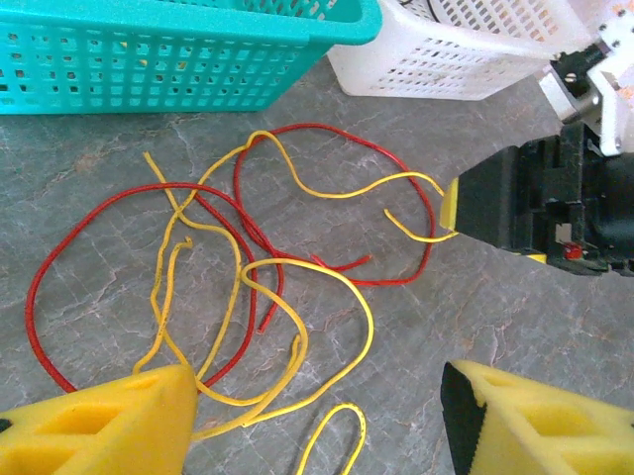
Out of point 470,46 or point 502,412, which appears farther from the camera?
point 470,46

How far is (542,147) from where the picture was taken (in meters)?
0.209

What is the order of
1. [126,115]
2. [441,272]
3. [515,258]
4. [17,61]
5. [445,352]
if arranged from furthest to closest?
[515,258]
[441,272]
[445,352]
[126,115]
[17,61]

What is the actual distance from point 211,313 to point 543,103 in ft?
1.682

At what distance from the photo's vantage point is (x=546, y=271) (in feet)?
1.196

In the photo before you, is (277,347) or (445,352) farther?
(445,352)

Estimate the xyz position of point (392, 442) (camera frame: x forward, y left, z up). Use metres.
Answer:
(0.236, -0.049, -0.125)

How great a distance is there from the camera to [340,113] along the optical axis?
34.0 centimetres

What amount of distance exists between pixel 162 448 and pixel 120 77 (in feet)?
0.661

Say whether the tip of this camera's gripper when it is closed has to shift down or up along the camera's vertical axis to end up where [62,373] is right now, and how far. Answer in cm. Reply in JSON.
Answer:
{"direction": "down", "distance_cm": 3.0}

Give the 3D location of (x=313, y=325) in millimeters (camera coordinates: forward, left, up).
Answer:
(248, -1, -55)

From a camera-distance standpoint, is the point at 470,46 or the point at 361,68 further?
the point at 361,68

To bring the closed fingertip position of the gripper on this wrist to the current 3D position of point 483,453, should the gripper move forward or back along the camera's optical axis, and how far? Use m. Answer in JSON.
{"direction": "back", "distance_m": 0.023}

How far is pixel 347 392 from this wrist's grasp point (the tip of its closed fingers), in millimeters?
157

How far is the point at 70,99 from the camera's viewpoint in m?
0.219

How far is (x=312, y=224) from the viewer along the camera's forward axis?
0.917ft

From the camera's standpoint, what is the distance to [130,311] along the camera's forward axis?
20.8 centimetres

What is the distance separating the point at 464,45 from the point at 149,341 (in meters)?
0.276

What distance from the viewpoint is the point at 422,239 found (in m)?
0.304

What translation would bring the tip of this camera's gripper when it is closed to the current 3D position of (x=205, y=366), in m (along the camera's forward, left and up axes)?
(0.116, 0.059, -0.035)

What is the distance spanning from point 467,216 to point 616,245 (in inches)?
2.92

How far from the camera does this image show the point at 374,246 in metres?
0.294

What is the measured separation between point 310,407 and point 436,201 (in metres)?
0.208

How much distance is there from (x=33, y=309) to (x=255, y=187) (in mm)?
146

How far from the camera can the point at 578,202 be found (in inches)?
7.20

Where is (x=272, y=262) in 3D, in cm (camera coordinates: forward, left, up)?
(24.5, 2.5, -1.5)

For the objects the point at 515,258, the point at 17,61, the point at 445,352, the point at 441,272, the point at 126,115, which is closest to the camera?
the point at 17,61
